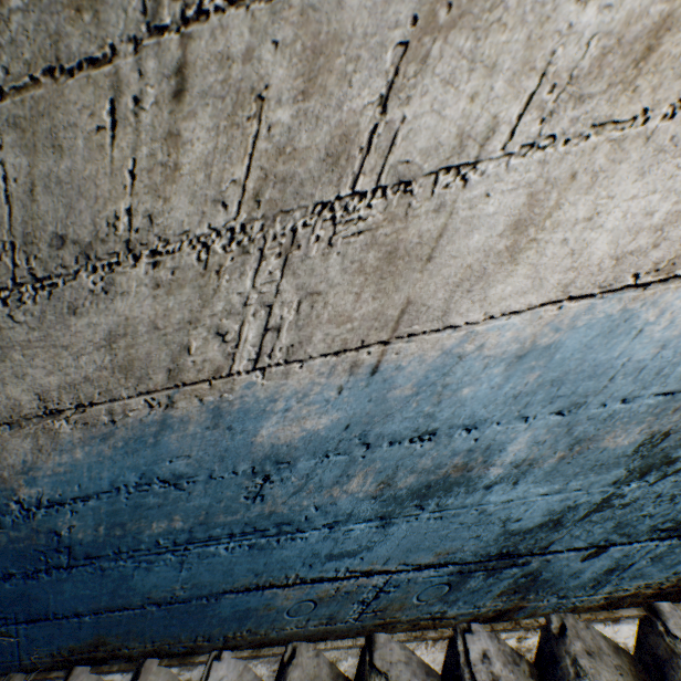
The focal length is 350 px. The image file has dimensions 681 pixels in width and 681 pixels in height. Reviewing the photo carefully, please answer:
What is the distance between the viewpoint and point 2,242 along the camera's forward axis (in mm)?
640

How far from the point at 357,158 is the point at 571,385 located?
0.63 m

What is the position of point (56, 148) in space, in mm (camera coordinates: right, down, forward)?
(-443, -300, 561)

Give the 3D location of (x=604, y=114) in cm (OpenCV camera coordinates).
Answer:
(39, -34, 53)

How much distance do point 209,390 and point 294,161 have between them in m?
0.50

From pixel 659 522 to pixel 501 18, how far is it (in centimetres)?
123

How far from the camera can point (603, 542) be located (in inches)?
39.0

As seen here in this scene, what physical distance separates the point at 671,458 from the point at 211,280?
1.12m

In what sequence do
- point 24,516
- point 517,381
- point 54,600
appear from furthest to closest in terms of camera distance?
point 54,600 > point 24,516 > point 517,381

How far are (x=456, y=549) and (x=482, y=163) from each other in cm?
101

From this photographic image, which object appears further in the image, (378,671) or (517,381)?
(378,671)

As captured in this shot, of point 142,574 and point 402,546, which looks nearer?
point 402,546

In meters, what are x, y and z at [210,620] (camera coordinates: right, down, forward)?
(-0.46, 0.98, 1.24)

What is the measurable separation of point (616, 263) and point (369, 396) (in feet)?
1.72

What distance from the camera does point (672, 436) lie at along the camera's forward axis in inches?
31.8

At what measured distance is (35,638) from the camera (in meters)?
1.33

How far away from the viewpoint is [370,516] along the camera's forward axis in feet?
3.17

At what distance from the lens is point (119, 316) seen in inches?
27.7

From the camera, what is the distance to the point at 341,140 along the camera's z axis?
1.81 ft

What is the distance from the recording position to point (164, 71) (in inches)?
20.0

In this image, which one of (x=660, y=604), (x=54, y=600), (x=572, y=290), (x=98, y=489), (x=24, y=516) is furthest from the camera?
(x=54, y=600)

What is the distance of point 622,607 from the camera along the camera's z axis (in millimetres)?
1145

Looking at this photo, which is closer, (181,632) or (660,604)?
(660,604)
